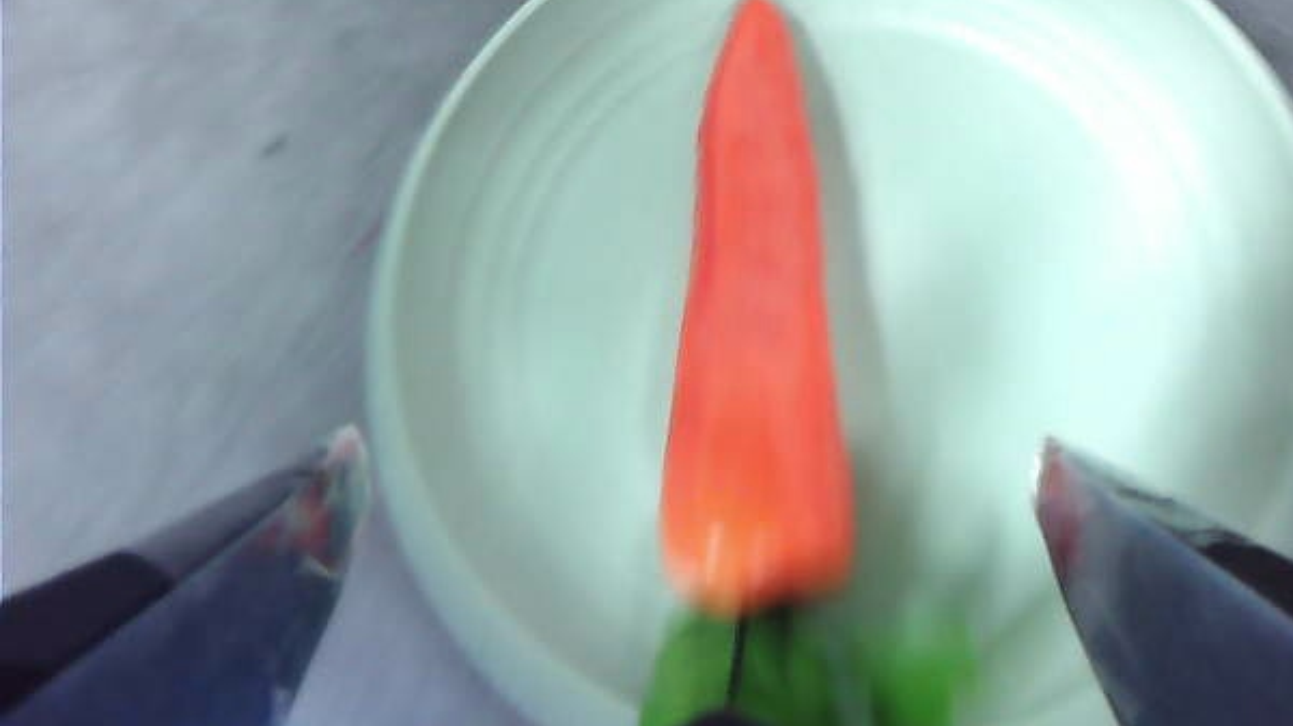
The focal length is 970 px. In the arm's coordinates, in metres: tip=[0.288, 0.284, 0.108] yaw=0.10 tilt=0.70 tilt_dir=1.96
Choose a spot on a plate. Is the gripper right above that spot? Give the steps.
Plate: at (1078, 194)
Where the gripper would land: (764, 492)
Gap right in the image ≈ 0.065 m
Gap up in the image ≈ 0.066 m
Image right, in the arm's axes = (cos(yaw), sin(yaw)) = (cos(0.10), sin(0.10)) = (0.995, 0.100)
Image up, in the arm's axes = (-sin(yaw), cos(yaw)) = (-0.100, 0.995)
Move = gap right × image right + gap up × image up = 0.065 × (0.995, 0.100) + 0.066 × (-0.100, 0.995) = (0.058, 0.072) m
Goal = tip + move = (0.288, 0.284) + (0.058, 0.072) = (0.346, 0.356) m
Distance to move = √(0.058² + 0.072²) = 0.092 m
Lined up (within 0.02 m)? 0.092 ≥ 0.02, so no
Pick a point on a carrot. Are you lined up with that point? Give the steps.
Carrot: at (755, 343)
Where the gripper would land: (764, 492)
Gap right in the image ≈ -0.002 m
Gap up in the image ≈ 0.028 m
Image right, in the arm's axes = (cos(yaw), sin(yaw)) = (cos(0.10), sin(0.10)) = (0.995, 0.100)
Image up, in the arm's axes = (-sin(yaw), cos(yaw)) = (-0.100, 0.995)
Move = gap right × image right + gap up × image up = -0.002 × (0.995, 0.100) + 0.028 × (-0.100, 0.995) = (-0.005, 0.028) m
Goal = tip + move = (0.288, 0.284) + (-0.005, 0.028) = (0.283, 0.312) m
Distance to move = √((-0.005)² + 0.028²) = 0.028 m
Lined up (within 0.02 m)? 0.028 ≥ 0.02, so no
